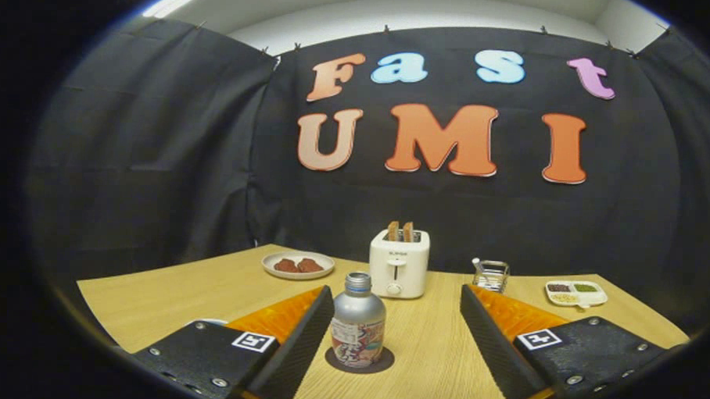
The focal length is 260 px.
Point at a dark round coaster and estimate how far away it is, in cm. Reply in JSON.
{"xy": [387, 358], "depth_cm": 32.3}
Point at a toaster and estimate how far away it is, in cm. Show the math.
Pixel: (398, 258)
Opposite edges: (369, 263), (427, 263)
Apparent size = 427 - 369 = 58 px
True size ≈ 12.9 cm
Depth = focal length · true size / apparent size = 260 · 12.9 / 58 = 57.8 cm
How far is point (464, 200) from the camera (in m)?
0.80
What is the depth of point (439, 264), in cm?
83.9
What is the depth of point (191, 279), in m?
0.47
